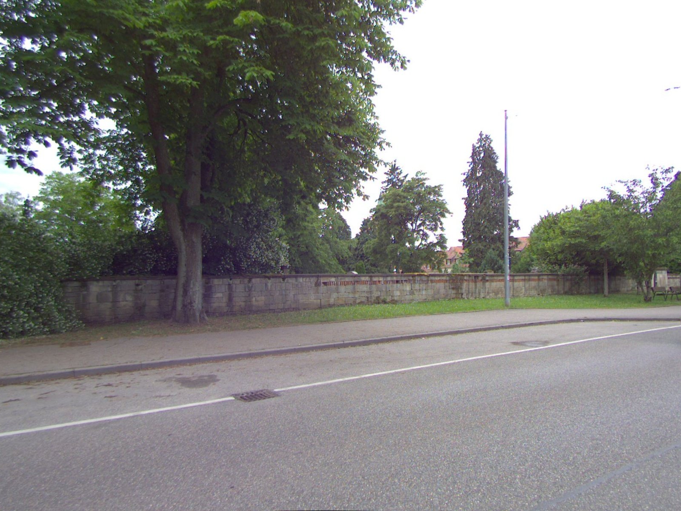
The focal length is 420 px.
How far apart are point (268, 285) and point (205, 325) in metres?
4.35

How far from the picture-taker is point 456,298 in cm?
1999

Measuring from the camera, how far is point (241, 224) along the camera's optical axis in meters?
14.9

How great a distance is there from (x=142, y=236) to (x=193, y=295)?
13.6 ft

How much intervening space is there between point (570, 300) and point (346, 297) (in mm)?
10832

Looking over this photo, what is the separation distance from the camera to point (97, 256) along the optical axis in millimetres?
12835

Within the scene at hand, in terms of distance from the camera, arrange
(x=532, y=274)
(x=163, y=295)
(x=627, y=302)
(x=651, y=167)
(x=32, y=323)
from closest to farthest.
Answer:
(x=32, y=323)
(x=163, y=295)
(x=627, y=302)
(x=651, y=167)
(x=532, y=274)

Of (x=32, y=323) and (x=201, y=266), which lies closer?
(x=32, y=323)

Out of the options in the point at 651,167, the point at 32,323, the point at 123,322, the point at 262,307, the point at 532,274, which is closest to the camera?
the point at 32,323

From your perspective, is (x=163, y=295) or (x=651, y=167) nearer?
(x=163, y=295)

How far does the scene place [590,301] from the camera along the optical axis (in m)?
19.2

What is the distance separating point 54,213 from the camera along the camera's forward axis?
1905 inches

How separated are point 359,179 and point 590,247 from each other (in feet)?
59.7

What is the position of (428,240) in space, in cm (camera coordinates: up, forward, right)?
(208, 6094, 1272)

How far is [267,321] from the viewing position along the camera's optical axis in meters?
11.9

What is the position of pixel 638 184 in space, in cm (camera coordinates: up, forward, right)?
(352, 2221, 1537)

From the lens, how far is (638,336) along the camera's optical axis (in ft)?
33.8

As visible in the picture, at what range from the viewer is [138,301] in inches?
504

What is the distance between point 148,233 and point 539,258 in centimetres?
2653

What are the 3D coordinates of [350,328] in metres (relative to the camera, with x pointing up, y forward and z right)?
(-1.83, 10.83, 0.27)

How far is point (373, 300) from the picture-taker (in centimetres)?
1683

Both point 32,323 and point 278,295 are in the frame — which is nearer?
point 32,323

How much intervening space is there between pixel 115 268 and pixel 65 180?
4954 centimetres
